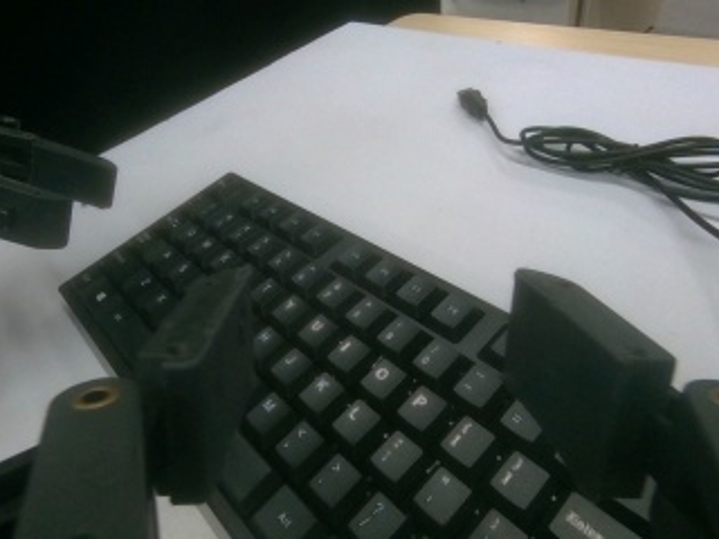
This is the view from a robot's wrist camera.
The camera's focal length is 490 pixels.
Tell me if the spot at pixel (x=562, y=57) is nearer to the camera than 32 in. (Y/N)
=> Y
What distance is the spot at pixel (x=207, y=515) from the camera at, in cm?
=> Around 17.6 cm.
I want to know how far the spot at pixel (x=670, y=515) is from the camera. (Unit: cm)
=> Roughly 6.7 cm from the viewpoint.
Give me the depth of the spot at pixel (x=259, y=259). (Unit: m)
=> 0.245 m or so.
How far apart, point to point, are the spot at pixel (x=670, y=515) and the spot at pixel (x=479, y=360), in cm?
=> About 11.7 cm apart.
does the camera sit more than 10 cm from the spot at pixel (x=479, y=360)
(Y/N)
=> Y
